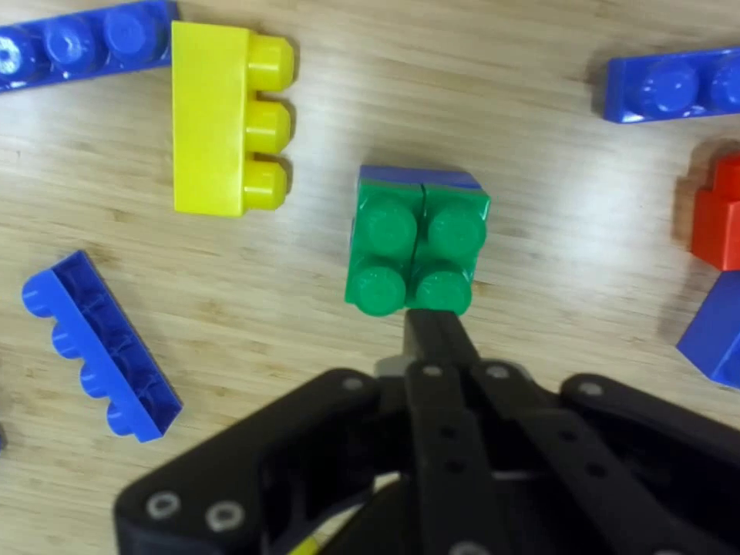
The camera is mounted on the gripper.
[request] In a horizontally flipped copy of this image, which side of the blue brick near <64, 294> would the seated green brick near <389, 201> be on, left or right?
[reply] left
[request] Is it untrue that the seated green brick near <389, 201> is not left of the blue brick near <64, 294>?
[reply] no
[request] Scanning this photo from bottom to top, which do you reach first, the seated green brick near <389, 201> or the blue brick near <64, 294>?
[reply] the blue brick
